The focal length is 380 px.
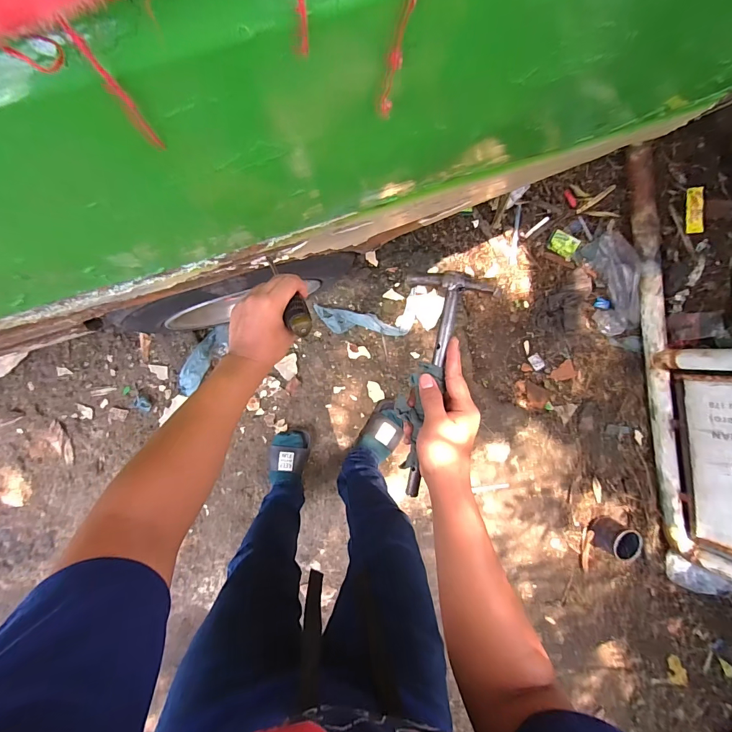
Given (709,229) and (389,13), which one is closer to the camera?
(389,13)

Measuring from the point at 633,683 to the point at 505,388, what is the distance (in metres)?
1.140

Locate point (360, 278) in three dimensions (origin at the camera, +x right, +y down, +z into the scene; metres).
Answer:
(-0.018, -0.250, 1.116)

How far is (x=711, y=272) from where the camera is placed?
1123 mm

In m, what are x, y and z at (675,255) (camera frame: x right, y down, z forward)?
(0.868, -0.306, 1.108)

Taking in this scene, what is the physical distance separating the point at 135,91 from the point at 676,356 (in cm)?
130.5

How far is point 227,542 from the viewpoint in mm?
1140

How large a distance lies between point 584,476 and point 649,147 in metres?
0.932

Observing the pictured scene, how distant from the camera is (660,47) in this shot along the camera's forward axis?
38.8 centimetres

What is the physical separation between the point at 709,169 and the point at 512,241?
0.548 m

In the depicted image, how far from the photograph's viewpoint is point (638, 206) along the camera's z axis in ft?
3.499

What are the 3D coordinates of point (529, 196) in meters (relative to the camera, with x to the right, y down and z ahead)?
(0.468, -0.485, 1.132)

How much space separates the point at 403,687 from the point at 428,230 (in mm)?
1042

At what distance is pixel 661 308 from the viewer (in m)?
1.077

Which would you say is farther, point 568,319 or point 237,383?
point 568,319

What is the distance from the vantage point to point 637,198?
1066 mm

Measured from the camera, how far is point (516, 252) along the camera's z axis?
1151 millimetres

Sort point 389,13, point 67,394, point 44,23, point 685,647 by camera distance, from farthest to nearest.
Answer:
point 685,647, point 67,394, point 389,13, point 44,23

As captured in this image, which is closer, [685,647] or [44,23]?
[44,23]

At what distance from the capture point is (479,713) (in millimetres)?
340

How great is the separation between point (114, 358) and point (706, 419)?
1.654m

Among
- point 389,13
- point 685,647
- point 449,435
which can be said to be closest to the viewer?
point 389,13

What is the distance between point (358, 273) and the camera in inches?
43.83
